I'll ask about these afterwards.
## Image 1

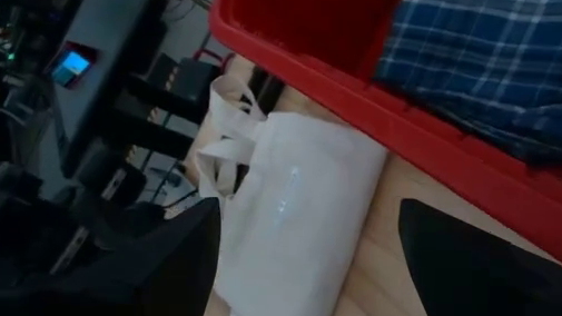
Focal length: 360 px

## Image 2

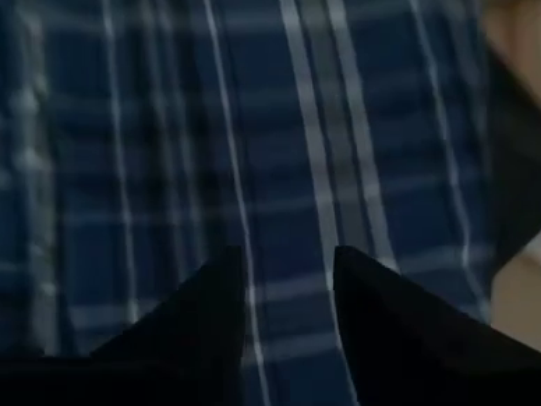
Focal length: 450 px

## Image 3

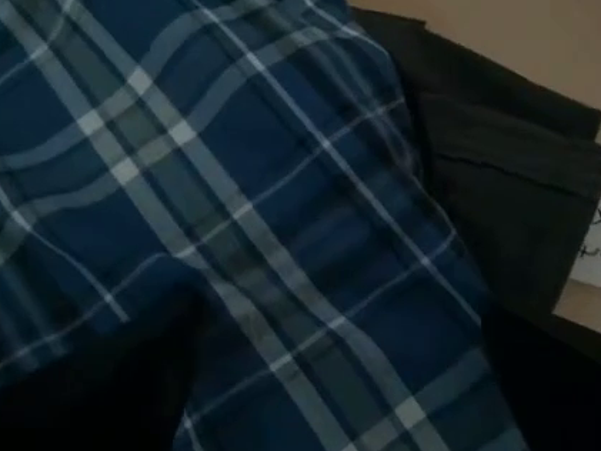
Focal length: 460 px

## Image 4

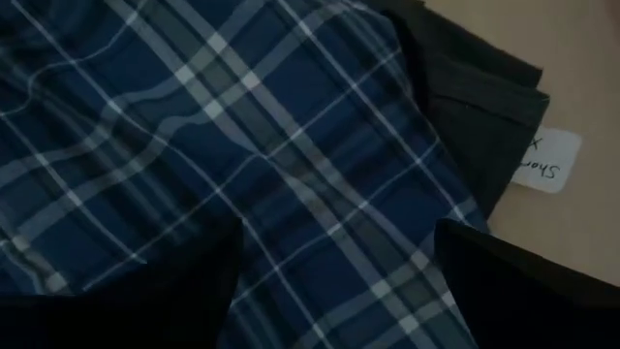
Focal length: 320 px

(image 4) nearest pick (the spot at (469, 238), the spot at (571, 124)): spot at (469, 238)
